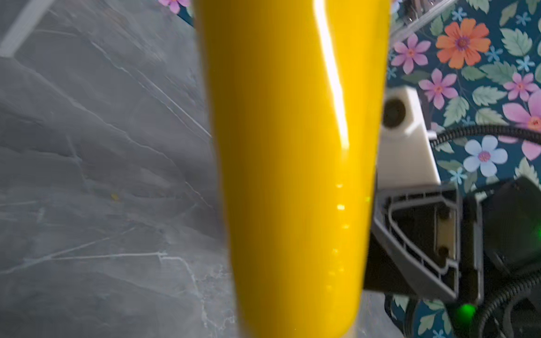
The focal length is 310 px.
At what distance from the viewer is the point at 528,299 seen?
25.8 centimetres

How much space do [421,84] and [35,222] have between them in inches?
32.17

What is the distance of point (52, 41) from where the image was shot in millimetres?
304

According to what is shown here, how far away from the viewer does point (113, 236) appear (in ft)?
0.826

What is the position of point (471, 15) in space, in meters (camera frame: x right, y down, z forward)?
(0.501, -0.357, 0.735)

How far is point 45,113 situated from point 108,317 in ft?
0.501

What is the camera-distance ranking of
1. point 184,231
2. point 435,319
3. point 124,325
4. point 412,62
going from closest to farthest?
point 124,325
point 184,231
point 435,319
point 412,62

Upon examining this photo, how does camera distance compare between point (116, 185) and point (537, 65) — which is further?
point (537, 65)

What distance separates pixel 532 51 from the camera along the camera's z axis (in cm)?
65.1

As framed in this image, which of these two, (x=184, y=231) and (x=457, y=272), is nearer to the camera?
(x=457, y=272)

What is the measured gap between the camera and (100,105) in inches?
12.19

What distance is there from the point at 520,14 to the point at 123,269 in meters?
0.908

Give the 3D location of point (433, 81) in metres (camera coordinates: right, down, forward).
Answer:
(0.417, -0.210, 0.765)

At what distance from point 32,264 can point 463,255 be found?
0.860ft

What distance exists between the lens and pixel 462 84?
2.379 feet

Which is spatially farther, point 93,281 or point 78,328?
point 93,281

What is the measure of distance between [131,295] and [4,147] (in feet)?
0.407

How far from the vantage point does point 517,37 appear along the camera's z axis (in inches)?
26.45

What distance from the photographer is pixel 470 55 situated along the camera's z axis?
2.371 ft

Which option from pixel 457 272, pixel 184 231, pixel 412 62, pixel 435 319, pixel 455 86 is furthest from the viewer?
pixel 412 62

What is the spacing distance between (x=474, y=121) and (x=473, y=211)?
63.3cm

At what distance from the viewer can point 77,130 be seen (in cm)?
27.5

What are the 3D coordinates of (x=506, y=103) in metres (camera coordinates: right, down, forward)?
(0.542, -0.141, 0.666)
